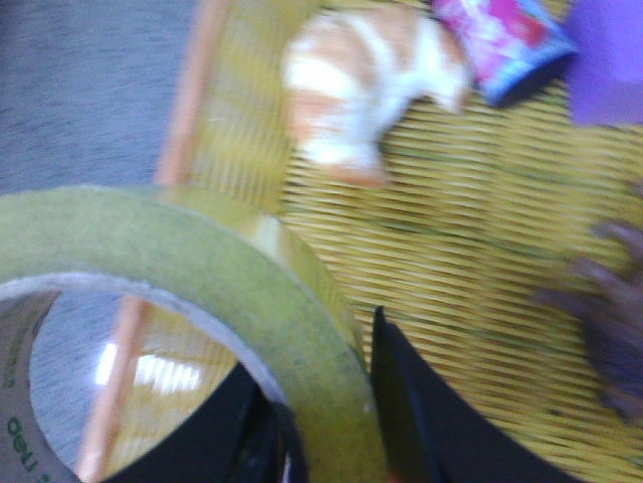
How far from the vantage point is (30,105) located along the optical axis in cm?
31.9

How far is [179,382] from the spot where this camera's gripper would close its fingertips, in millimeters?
148

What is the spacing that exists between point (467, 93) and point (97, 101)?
0.743 ft

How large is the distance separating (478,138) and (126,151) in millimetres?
212

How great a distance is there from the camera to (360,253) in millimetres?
278

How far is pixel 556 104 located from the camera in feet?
0.913

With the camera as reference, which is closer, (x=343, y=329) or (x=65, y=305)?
(x=343, y=329)

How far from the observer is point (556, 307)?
0.262m

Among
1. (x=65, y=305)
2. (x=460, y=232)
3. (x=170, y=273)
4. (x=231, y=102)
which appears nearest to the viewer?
(x=170, y=273)

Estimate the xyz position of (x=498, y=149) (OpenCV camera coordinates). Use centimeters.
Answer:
(10.1, -4.5, 27.8)

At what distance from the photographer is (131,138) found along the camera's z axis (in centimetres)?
31.0

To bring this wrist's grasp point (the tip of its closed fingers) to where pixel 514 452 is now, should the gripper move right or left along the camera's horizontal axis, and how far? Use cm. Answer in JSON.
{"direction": "right", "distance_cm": 2.3}

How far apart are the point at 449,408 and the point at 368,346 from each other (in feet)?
0.626

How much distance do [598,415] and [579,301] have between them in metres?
0.059

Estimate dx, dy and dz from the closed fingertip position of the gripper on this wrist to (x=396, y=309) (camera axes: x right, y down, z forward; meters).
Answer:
(0.040, 0.012, 0.155)

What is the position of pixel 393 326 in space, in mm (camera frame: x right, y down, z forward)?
(17, 22, 112)

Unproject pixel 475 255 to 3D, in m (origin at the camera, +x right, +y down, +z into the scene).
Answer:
(0.086, 0.014, 0.272)

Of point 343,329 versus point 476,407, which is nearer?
point 343,329

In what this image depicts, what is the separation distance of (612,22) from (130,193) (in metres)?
0.225

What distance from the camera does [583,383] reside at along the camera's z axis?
257mm

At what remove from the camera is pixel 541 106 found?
27.9cm

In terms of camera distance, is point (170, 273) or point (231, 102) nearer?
point (170, 273)

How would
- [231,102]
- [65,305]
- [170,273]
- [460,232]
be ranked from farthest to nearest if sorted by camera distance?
[65,305], [460,232], [231,102], [170,273]

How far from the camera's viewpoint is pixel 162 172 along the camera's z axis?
24.1 cm

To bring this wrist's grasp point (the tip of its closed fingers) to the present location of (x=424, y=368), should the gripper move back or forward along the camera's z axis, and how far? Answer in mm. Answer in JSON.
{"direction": "back", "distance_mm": 25}

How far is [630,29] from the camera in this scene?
21.6 centimetres

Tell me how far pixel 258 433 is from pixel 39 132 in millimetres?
304
